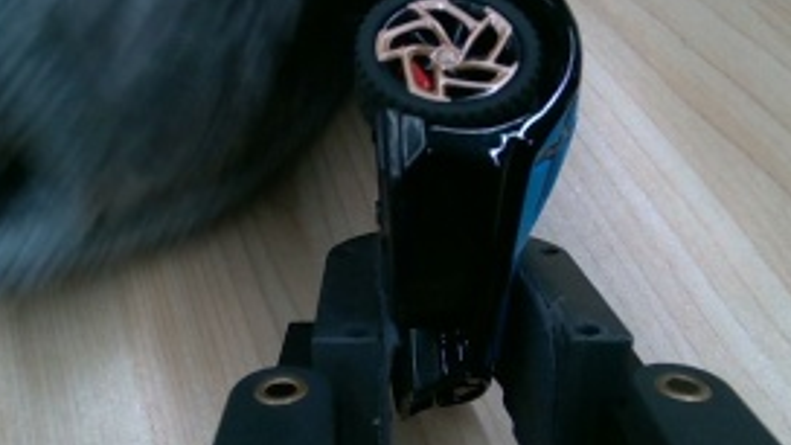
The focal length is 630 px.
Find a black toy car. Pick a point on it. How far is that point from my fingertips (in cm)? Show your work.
Where the fingertips would meet: pixel (438, 290), depth: about 11.2 cm
Black toy car: pixel (469, 50), depth: about 7.2 cm
Forward = object depth - fingertip depth = 7.2 - 11.2 = -4.0 cm
Right of the fingertips: about 0.0 cm
Down from the fingertips: about -3.0 cm
Total distance = sqrt(forward^2 + right^2 + down^2) = sqrt((-4.0)^2 + 0.0^2 + (-3.0)^2) = 5.0 cm
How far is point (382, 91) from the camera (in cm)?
6.8
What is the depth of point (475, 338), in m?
0.084
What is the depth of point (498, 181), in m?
0.069
